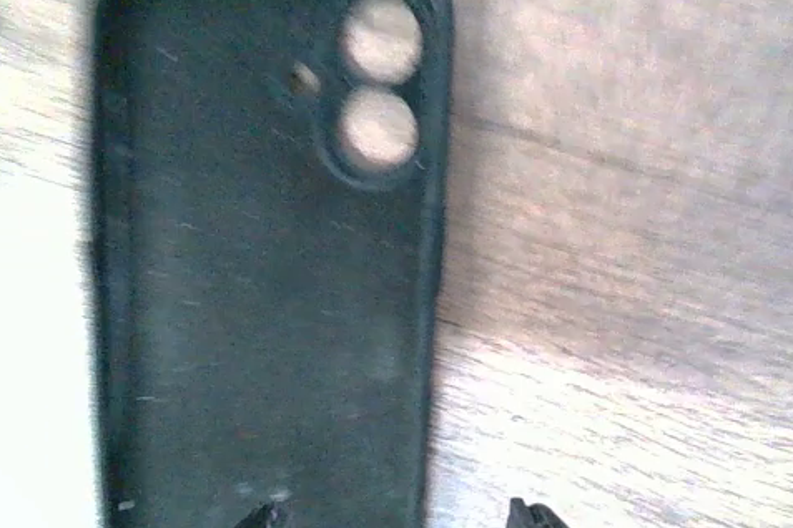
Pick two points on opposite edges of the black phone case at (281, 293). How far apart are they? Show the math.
Physical span: about 7.8 cm
Edges: (94, 285), (435, 301)
Span in the image = sqrt((435 - 94)^2 + (301 - 285)^2) = 341 px
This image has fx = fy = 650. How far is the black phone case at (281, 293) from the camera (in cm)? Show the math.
Distance = focal length * physical span / span in the image = 650 * 7.8 / 341 = 14.9 cm
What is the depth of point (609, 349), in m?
0.13
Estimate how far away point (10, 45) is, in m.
0.14
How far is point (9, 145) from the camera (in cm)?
14.7
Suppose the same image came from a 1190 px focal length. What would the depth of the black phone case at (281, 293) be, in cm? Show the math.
Distance = focal length * physical span / span in the image = 1190 * 7.8 / 341 = 27.2 cm
